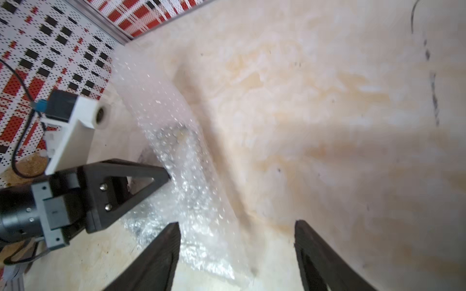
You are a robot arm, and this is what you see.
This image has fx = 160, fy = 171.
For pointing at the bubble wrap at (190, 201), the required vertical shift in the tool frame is down.
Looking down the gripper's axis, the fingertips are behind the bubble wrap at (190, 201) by 7.5 cm.
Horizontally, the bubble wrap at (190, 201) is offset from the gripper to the left.
